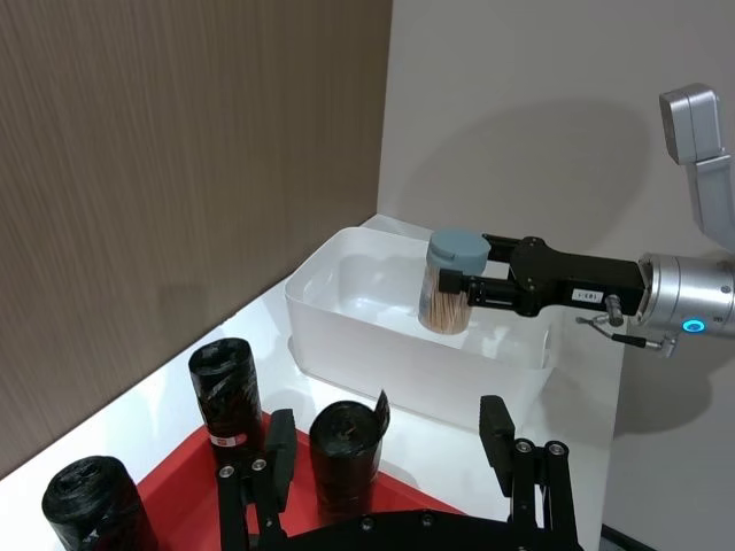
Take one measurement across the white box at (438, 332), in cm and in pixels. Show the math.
True span ~ 29.1 cm
Edge pixels: (288, 281), (550, 371)
Span in the image = sqrt((550 - 288)**2 + (371 - 281)**2) = 277 px
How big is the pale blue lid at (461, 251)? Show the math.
True span ~ 4.5 cm
Edge pixels: (430, 243), (485, 257)
Span in the image = sqrt((485 - 430)**2 + (257 - 243)**2) = 57 px
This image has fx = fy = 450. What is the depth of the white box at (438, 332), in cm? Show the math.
Depth = focal length * true span / span in the image = 450 * 29.1 / 277 = 47.3 cm
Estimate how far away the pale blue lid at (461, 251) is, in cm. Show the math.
Depth = focal length * true span / span in the image = 450 * 4.5 / 57 = 35.5 cm
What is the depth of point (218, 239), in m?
0.57
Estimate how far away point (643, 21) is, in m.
0.60
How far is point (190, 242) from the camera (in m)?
0.53
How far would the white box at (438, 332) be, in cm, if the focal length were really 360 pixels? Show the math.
Depth = focal length * true span / span in the image = 360 * 29.1 / 277 = 37.8 cm
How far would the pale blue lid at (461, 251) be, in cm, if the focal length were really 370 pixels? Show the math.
Depth = focal length * true span / span in the image = 370 * 4.5 / 57 = 29.2 cm
